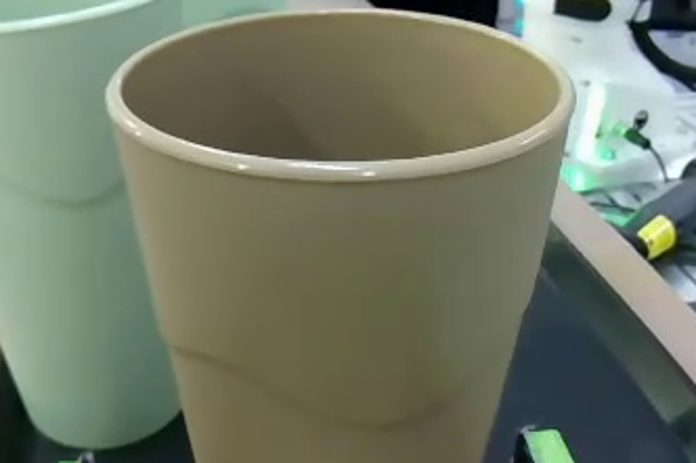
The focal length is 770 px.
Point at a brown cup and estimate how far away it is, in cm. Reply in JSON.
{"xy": [340, 317], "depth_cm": 11.6}
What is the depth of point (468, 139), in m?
0.17
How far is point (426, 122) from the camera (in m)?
0.17
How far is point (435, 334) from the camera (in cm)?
12.1
